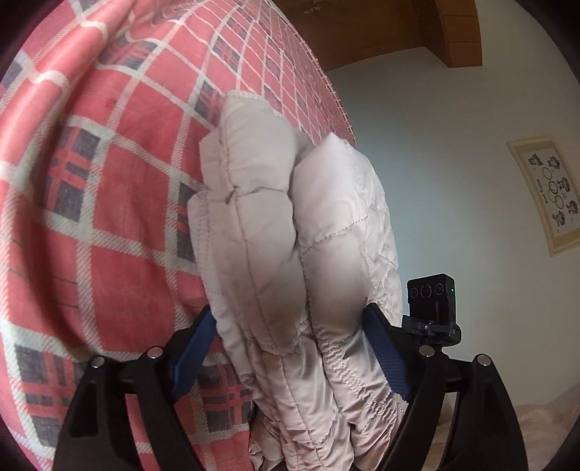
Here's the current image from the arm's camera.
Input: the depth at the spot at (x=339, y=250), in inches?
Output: Maybe 3.8 in.
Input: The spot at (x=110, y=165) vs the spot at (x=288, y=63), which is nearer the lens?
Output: the spot at (x=110, y=165)
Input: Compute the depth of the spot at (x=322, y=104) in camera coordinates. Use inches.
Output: Estimated at 21.7 in.
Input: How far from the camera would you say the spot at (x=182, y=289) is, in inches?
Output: Somewhere near 4.2 in.
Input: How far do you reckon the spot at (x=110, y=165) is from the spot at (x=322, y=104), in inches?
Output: I'd say 24.9 in.
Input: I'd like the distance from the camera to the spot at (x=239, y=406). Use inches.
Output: About 4.5 in from the camera.
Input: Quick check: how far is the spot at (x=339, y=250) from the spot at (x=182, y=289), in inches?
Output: Close to 3.2 in.
